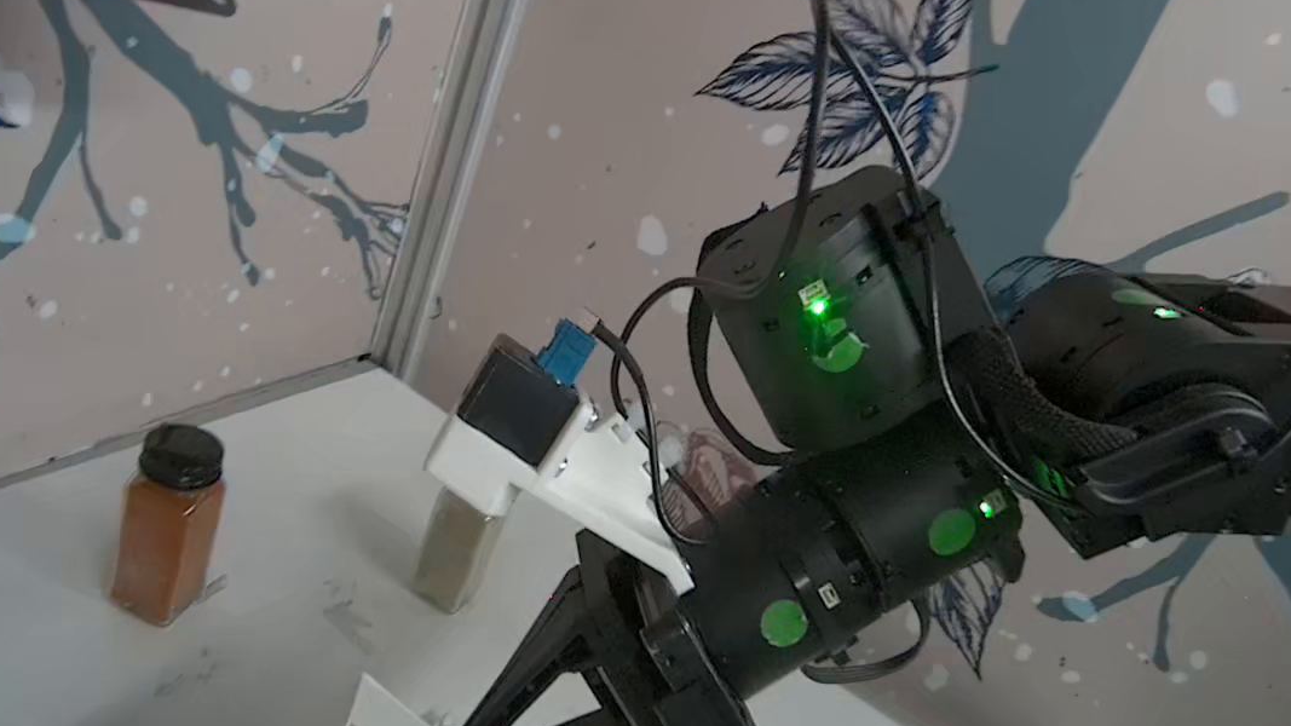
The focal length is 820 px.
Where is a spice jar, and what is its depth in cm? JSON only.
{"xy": [173, 500], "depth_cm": 44.6}
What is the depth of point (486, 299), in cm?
85.5
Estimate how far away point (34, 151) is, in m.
0.495
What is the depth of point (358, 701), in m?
0.294
